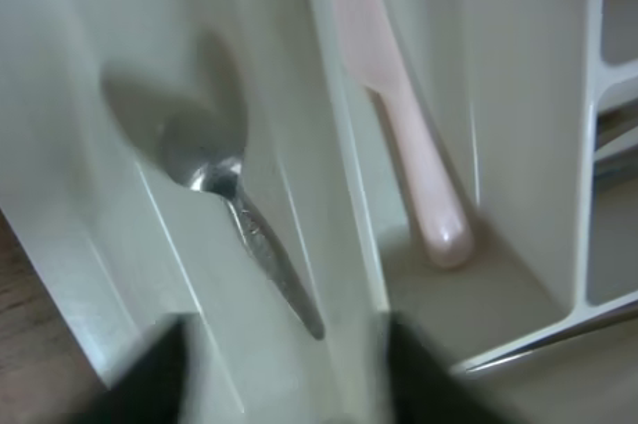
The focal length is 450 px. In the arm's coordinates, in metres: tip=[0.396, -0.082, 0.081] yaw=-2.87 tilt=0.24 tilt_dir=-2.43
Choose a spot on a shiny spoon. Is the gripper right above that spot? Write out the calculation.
Shiny spoon: at (200, 151)
Spot straight below the gripper: (238, 185)
Offset right in the image ≈ -0.014 m
Offset up in the image ≈ 0.015 m
Image right, in the arm's axes = (cos(yaw), sin(yaw)) = (cos(-2.87), sin(-2.87)) = (-0.963, -0.268)
Image up, in the arm's axes = (-sin(yaw), cos(yaw)) = (0.268, -0.963)
Move = offset right × image right + offset up × image up = -0.014 × (-0.963, -0.268) + 0.015 × (0.268, -0.963) = (0.018, -0.011) m
New position = tip + move = (0.396, -0.082) + (0.018, -0.011) = (0.414, -0.093) m
Distance to move = √(0.018² + (-0.011)²) = 0.021 m
Lined up (within 0.02 m)? 0.021 ≥ 0.02, so no
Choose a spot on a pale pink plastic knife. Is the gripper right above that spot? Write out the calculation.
Pale pink plastic knife: at (369, 49)
Spot straight below the gripper: (238, 185)
Offset right in the image ≈ 0.050 m
Offset up in the image ≈ 0.052 m
Image right, in the arm's axes = (cos(yaw), sin(yaw)) = (cos(-2.87), sin(-2.87)) = (-0.963, -0.268)
Image up, in the arm's axes = (-sin(yaw), cos(yaw)) = (0.268, -0.963)
Move = offset right × image right + offset up × image up = 0.050 × (-0.963, -0.268) + 0.052 × (0.268, -0.963) = (-0.034, -0.063) m
New position = tip + move = (0.396, -0.082) + (-0.034, -0.063) = (0.362, -0.145) m
Distance to move = √((-0.034)² + (-0.063)²) = 0.072 m
Lined up (within 0.02 m)? 0.072 ≥ 0.02, so no
